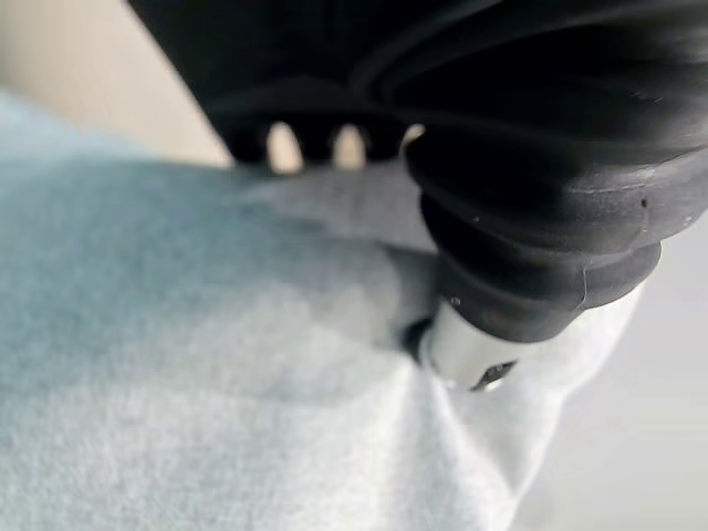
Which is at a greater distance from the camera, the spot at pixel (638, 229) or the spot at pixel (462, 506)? the spot at pixel (462, 506)
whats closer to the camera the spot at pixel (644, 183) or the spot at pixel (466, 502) the spot at pixel (644, 183)
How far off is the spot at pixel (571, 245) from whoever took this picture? 5.8 cm
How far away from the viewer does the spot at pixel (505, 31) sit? 5.0 cm
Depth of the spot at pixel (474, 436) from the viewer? 10.6 cm
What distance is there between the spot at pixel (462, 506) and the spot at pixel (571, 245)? 8.5 cm
